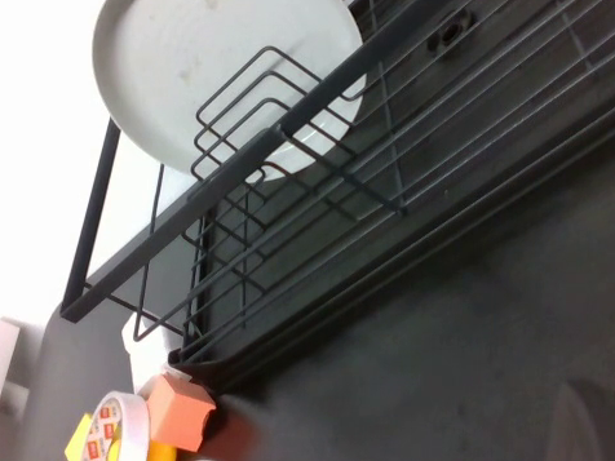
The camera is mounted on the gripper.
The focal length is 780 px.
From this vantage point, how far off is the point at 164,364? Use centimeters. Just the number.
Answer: 57.7
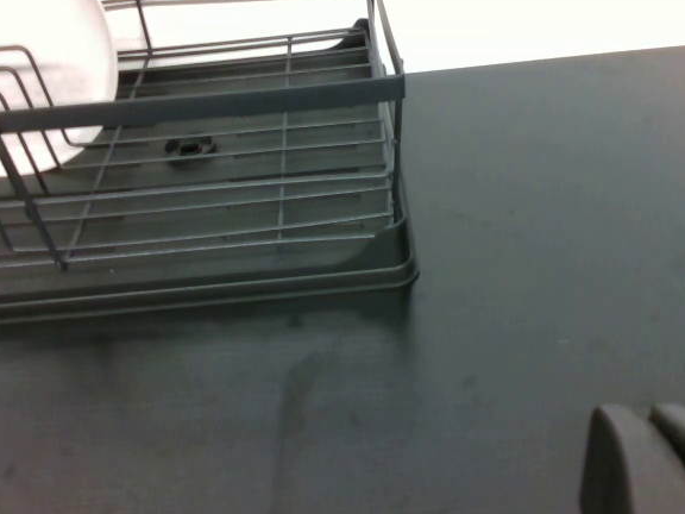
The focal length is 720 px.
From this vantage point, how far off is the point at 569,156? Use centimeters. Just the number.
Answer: 50.7
